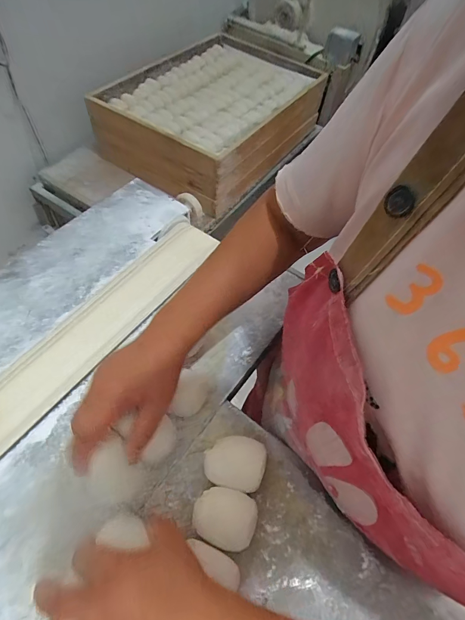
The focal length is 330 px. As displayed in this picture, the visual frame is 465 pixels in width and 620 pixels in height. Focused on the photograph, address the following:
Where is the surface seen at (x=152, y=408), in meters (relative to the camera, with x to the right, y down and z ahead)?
(-0.076, 0.093, 0.316)

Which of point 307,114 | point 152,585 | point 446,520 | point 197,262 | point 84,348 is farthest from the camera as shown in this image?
point 307,114

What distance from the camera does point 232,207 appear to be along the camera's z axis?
3.960 ft

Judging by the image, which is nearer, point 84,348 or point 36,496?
point 36,496

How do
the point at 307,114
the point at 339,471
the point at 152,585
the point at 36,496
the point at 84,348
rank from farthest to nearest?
the point at 307,114 → the point at 84,348 → the point at 36,496 → the point at 339,471 → the point at 152,585

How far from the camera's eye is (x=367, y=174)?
0.238 m

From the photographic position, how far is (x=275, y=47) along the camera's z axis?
136.1 cm

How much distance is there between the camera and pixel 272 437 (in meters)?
0.410

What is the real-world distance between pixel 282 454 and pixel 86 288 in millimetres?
360

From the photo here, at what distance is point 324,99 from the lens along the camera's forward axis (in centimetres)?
140.3

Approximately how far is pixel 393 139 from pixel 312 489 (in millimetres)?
353

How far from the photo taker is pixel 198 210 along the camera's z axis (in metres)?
0.627

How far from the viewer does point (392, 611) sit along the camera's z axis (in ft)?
1.081

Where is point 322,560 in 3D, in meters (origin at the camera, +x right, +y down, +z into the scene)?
(0.094, 0.260, 0.347)

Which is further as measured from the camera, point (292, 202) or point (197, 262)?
point (197, 262)

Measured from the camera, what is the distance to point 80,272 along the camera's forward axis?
1.697 ft

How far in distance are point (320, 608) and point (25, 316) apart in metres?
0.494

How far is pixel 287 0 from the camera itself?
1.269 m

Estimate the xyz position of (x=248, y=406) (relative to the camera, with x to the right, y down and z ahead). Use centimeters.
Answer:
(2.6, 15.3, 52.8)

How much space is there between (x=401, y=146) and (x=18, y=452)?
0.469 metres

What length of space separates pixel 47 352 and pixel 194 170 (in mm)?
793

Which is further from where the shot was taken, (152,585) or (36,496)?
(36,496)

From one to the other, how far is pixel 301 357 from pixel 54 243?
1.487 feet
